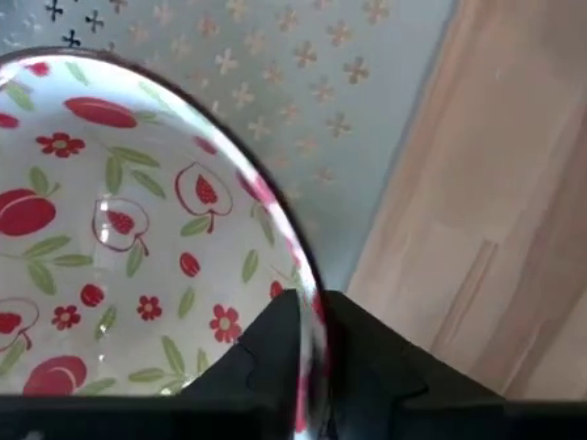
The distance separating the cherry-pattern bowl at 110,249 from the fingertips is 3.0 in.
